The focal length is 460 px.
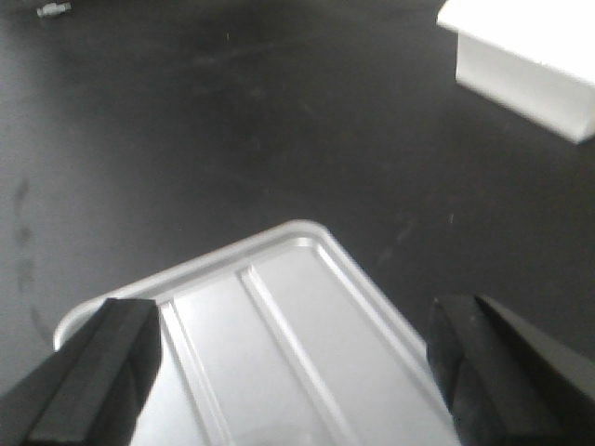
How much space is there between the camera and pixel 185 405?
216 mm

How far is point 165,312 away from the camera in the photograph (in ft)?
0.846

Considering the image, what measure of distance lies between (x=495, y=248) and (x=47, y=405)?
0.274 metres

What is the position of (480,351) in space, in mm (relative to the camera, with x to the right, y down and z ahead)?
(34, 27, 87)

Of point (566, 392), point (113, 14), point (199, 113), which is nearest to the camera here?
point (566, 392)

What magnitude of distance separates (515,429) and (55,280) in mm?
277

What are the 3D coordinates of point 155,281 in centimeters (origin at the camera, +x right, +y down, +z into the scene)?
(-8.2, 4.2, 26.6)

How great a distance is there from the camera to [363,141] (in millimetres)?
398

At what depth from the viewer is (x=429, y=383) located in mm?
219

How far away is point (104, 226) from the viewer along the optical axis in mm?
319

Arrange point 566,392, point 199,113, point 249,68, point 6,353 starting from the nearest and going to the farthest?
point 566,392, point 6,353, point 199,113, point 249,68

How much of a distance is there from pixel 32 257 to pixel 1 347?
0.067m

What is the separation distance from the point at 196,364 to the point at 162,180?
0.558ft

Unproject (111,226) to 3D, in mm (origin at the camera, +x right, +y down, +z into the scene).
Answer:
(-129, 12, 319)

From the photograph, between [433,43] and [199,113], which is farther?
[433,43]

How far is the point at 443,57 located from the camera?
0.518 meters

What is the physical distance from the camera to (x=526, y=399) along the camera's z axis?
75 millimetres

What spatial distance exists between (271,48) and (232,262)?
0.355m

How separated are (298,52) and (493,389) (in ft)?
1.715

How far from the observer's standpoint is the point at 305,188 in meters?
0.347

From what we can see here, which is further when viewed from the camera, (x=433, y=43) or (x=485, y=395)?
(x=433, y=43)

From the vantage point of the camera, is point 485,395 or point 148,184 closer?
point 485,395

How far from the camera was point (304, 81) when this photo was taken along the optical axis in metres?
0.497
